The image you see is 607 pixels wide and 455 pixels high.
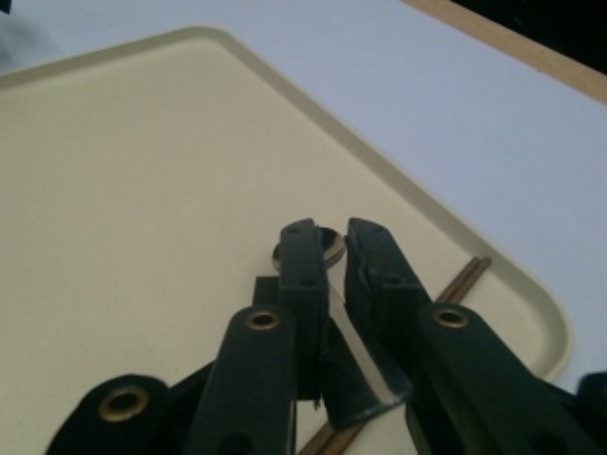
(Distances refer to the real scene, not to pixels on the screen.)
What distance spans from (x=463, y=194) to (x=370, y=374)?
0.230 metres

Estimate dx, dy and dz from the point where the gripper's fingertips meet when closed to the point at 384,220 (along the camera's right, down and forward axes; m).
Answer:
(0.043, -0.010, 0.141)

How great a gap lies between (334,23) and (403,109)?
0.482ft

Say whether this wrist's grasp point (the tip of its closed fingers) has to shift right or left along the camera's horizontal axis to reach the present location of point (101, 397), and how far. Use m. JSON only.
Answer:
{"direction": "left", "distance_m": 0.035}

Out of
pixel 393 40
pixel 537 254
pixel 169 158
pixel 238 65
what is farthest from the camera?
pixel 393 40

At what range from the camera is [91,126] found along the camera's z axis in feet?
0.948

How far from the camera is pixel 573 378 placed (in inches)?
8.01

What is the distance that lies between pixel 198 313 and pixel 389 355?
0.486 feet

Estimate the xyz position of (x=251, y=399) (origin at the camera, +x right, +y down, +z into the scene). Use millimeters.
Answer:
(-7, 22, 53)

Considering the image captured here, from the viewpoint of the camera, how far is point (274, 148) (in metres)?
0.287

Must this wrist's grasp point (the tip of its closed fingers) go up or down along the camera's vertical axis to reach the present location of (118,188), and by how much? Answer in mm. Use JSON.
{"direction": "up", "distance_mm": 31}

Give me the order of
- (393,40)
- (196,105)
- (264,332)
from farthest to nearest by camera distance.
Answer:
(393,40), (196,105), (264,332)

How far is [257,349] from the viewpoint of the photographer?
62 mm

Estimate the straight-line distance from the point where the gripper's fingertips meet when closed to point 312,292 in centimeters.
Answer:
3.9

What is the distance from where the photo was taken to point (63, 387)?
0.179 metres

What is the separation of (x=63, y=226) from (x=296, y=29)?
29.1cm

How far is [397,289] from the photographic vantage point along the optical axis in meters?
0.075

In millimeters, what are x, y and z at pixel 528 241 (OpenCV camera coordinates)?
(139, 9, 256)

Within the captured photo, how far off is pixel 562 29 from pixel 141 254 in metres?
1.967

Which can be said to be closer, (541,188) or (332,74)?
(541,188)

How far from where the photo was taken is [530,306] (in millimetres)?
221

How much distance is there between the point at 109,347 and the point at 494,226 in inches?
9.08

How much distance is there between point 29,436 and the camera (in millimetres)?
166

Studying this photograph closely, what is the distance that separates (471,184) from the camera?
0.933 ft

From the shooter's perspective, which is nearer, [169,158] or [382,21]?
[169,158]

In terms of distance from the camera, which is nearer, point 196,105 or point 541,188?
point 541,188

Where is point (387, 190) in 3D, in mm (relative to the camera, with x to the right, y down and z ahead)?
(55, -24, 270)
